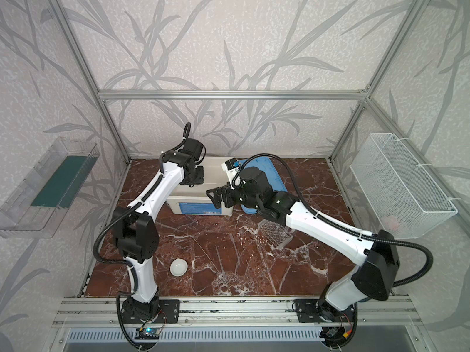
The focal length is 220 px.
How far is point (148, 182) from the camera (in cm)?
113.4
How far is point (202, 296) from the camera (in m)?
0.786
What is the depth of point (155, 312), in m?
0.681
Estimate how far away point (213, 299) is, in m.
0.784
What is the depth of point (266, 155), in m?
0.655
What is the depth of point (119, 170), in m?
1.222
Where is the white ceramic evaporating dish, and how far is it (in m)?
(178, 267), 0.839 m
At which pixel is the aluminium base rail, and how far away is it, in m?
(72, 312), 0.766 m
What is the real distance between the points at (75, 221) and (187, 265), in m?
0.477
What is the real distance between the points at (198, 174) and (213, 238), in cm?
30.5
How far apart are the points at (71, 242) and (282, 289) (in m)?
0.820
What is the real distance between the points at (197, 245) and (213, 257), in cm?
8.9
